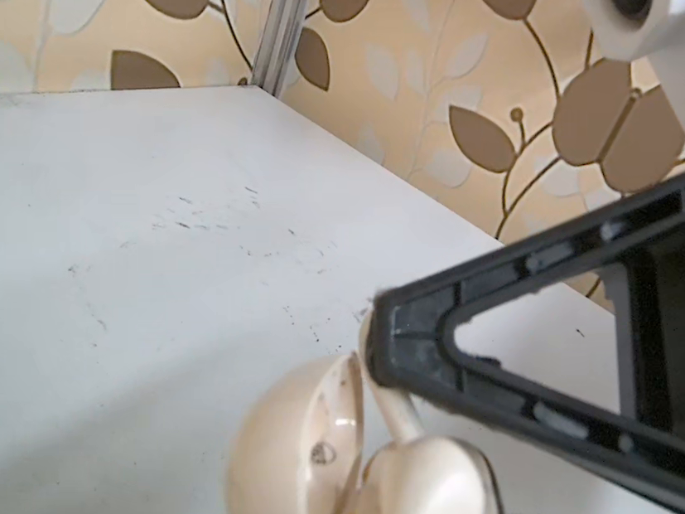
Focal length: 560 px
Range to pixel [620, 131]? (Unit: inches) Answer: 24 inches.
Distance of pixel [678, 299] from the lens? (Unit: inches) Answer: It's about 5 inches away.
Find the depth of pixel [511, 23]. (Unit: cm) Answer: It's 64 centimeters away.
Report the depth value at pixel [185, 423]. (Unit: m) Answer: I'd estimate 0.31 meters.
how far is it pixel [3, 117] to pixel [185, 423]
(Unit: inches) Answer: Roughly 13 inches.
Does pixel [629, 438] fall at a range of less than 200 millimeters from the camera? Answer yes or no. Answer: Yes
